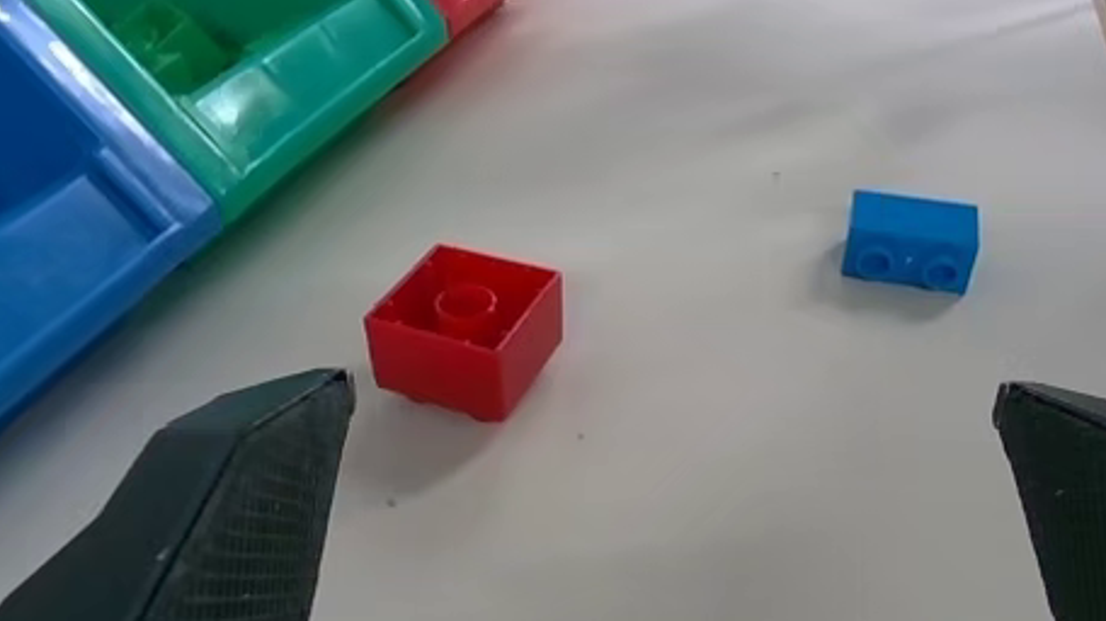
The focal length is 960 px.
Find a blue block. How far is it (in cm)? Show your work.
Location: (913, 241)
Endpoints: (850, 231), (975, 250)
Size in pixels = sqrt((975 - 850)^2 + (250 - 231)^2) = 126 px
True size: about 3.0 cm
Depth = focal length * true size / size in pixels = 960 * 3.0 / 126 = 22.9 cm
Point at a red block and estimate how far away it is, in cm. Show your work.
Location: (459, 338)
Endpoints: (378, 302), (549, 355)
Size in pixels = sqrt((549 - 378)^2 + (355 - 302)^2) = 179 px
True size: about 3.7 cm
Depth = focal length * true size / size in pixels = 960 * 3.7 / 179 = 19.8 cm
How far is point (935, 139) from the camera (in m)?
0.297
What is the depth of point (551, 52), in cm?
35.2
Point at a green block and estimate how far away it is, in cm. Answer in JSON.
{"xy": [255, 15], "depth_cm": 30.2}
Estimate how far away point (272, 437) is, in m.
0.081
